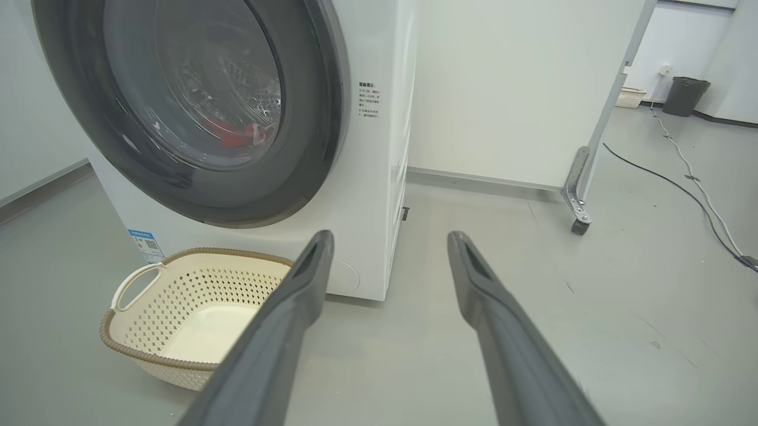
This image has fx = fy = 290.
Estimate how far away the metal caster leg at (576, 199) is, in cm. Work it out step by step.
Actual size ~ 25.1 cm
Opposite edges: (575, 156), (577, 234)
Apparent size = sqrt((577 - 575)**2 + (234 - 156)**2) = 78 px
Distance = focal length * actual size / apparent size = 290 * 25.1 / 78 = 93.3 cm
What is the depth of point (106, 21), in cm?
39.2
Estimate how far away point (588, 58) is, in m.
0.76
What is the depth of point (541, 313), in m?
0.65
